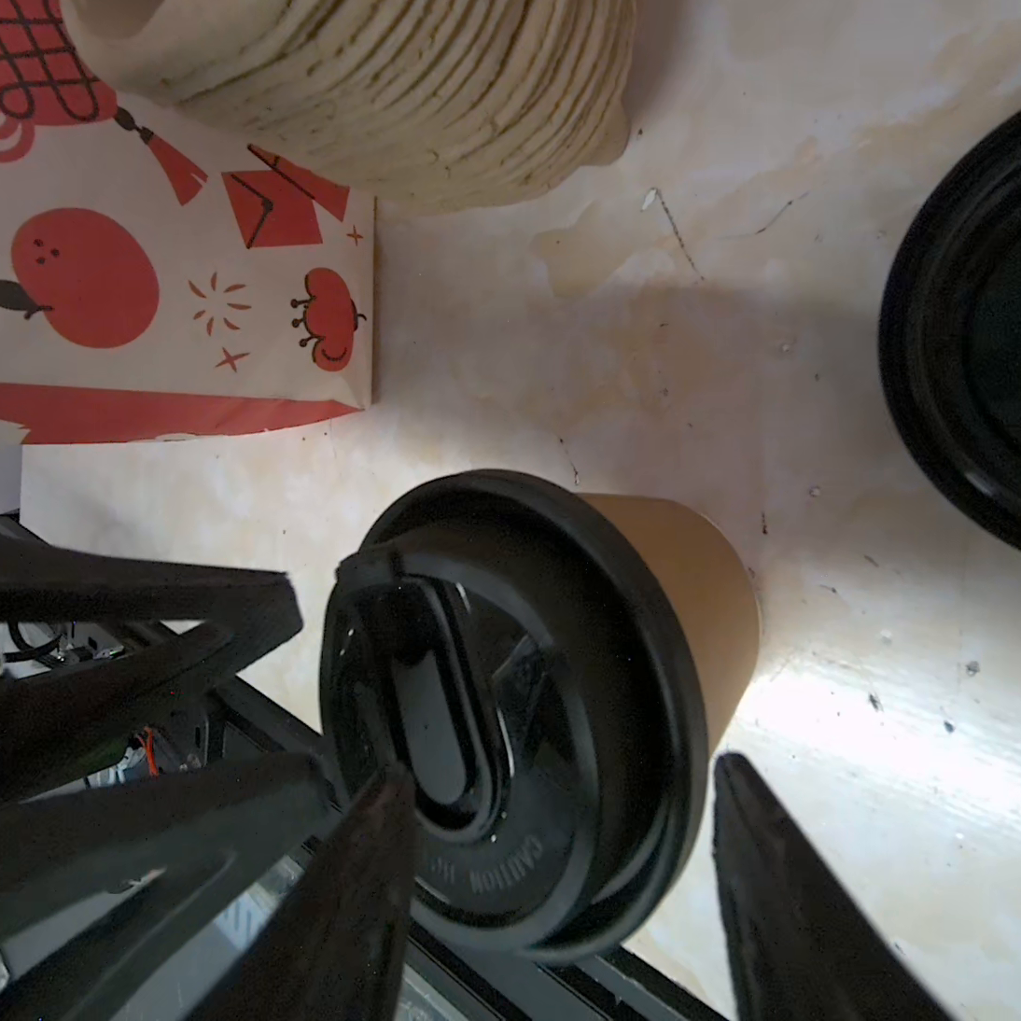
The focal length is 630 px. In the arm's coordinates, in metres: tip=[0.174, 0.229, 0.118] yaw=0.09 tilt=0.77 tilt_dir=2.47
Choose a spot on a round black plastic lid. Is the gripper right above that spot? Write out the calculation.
Round black plastic lid: at (512, 705)
Spot straight below the gripper: (589, 782)
Gap right in the picture ≈ -0.015 m
Gap up in the picture ≈ 0.008 m
Picture right, in the arm's axes = (cos(yaw), sin(yaw)) = (cos(0.09), sin(0.09)) = (0.996, 0.090)
Picture up, in the arm's axes = (-sin(yaw), cos(yaw)) = (-0.090, 0.996)
Move = gap right · picture right + gap up · picture up = -0.015 · (0.996, 0.090) + 0.008 · (-0.090, 0.996) = (-0.016, 0.007) m
Goal = tip + move = (0.174, 0.229) + (-0.016, 0.007) = (0.158, 0.236) m
Length of the move = √((-0.016)² + 0.007²) = 0.017 m
Lined up (within 0.02 m)? 0.017 < 0.02, so yes
